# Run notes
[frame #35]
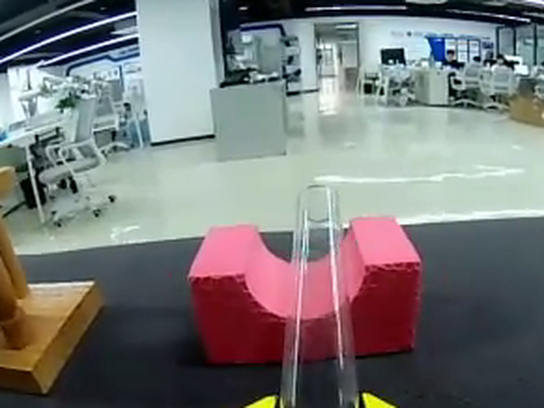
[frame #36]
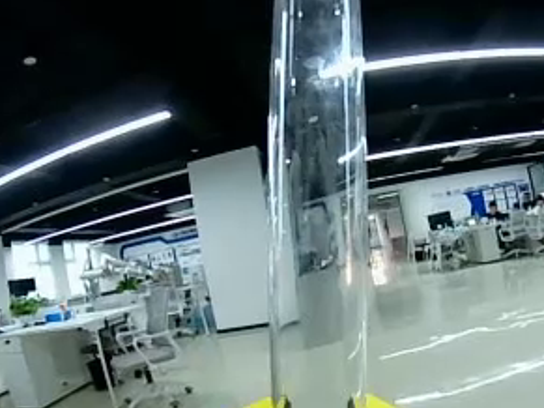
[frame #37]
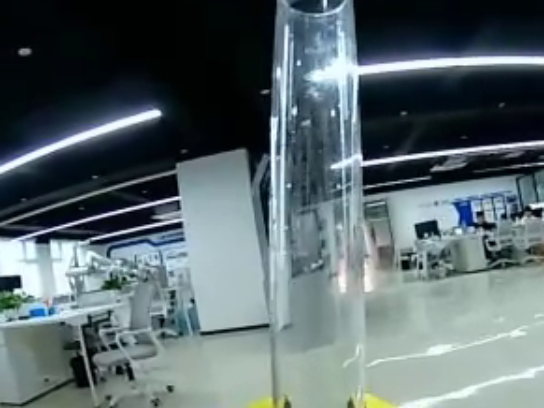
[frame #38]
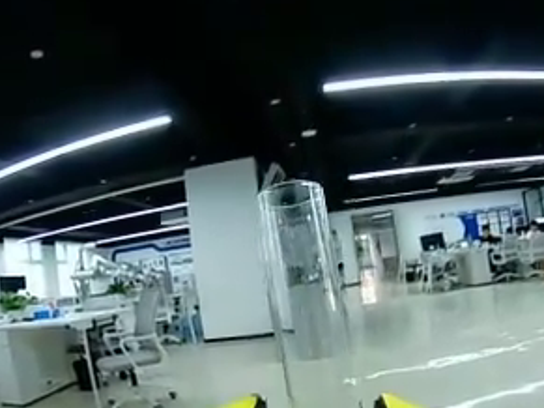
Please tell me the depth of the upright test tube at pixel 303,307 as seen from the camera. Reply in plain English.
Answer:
I'd estimate 0.10 m.
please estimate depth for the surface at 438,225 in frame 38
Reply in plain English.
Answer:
5.17 m or so.
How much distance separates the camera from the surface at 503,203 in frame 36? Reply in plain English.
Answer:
Close to 5.11 m.
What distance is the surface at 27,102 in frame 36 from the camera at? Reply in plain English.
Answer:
Around 2.94 m.
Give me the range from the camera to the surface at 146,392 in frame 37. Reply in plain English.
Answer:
Roughly 2.74 m.
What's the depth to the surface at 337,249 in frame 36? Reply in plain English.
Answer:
Maybe 0.09 m.
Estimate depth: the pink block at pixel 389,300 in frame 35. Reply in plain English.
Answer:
Estimated at 0.13 m.
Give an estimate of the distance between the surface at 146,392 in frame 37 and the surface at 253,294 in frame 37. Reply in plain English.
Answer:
approx 2.36 m
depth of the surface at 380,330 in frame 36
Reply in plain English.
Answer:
3.49 m.
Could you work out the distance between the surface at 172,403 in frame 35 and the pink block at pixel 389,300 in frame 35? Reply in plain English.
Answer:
Close to 0.08 m.
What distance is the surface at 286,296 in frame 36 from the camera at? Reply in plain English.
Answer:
Around 0.09 m.
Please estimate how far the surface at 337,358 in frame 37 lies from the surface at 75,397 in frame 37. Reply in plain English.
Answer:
It's about 3.68 m.
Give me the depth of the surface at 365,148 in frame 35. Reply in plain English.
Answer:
I'd say 3.81 m.
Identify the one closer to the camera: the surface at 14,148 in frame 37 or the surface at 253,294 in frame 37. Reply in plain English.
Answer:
Looks like the surface at 14,148 in frame 37.
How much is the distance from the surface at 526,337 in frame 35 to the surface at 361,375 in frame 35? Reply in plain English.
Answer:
It comes to 0.07 m.
